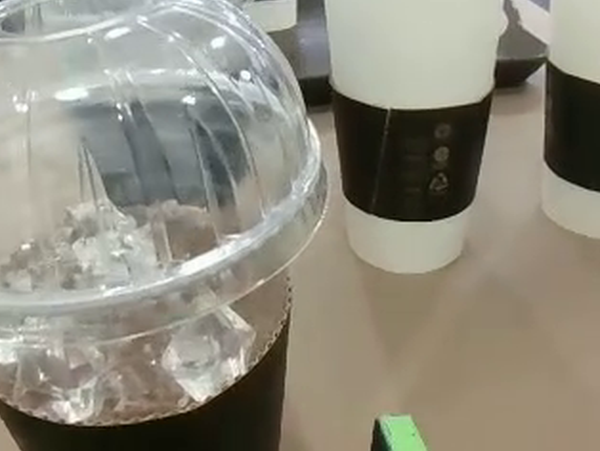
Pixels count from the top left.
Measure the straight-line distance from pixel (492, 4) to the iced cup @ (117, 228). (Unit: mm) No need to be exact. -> 215 millimetres
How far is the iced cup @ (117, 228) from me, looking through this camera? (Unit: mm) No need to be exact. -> 102 millimetres
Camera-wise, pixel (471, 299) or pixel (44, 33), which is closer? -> Pixel (44, 33)
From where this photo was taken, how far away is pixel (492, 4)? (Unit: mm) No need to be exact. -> 266 millimetres
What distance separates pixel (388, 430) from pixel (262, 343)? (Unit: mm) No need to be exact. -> 31 millimetres
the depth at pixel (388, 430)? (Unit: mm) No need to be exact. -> 136 millimetres
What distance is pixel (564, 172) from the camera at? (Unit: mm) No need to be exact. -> 350 millimetres
